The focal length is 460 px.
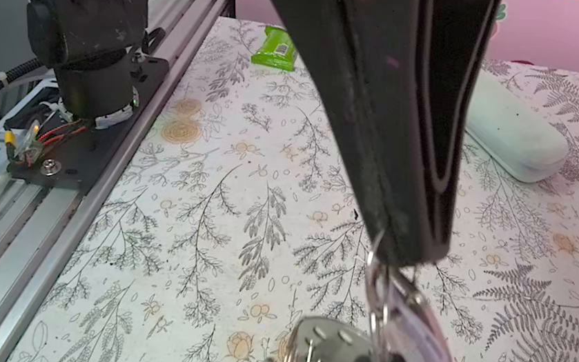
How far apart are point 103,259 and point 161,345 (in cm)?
8.8

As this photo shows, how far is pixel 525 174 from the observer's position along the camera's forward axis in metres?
0.46

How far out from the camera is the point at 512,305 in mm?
373

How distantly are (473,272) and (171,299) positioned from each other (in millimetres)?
245

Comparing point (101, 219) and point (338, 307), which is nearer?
point (338, 307)

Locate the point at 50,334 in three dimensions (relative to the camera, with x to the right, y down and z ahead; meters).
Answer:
(-0.155, 0.093, 0.364)

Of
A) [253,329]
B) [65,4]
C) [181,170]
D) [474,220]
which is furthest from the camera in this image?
[181,170]

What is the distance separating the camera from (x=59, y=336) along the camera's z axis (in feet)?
1.19

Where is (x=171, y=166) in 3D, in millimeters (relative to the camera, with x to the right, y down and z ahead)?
(-108, -16, 477)

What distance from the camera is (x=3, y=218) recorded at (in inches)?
16.88

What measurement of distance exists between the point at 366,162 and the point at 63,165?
427 mm

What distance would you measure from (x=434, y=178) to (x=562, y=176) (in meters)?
0.48

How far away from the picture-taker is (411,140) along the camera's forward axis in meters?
0.08

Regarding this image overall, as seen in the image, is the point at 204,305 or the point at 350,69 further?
the point at 204,305

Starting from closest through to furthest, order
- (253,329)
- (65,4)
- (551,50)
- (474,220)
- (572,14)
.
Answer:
(253,329), (65,4), (474,220), (572,14), (551,50)

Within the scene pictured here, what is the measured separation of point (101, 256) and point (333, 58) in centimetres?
36.3

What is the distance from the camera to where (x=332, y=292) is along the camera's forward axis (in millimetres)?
383

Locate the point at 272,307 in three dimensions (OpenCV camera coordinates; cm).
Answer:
(-0.9, 8.8, 37.5)

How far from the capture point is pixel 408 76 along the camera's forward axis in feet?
0.25

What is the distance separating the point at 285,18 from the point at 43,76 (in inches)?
20.10

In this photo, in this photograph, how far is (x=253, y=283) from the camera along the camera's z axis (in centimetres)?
38.9

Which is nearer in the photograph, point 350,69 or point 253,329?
point 350,69

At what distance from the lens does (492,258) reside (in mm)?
405
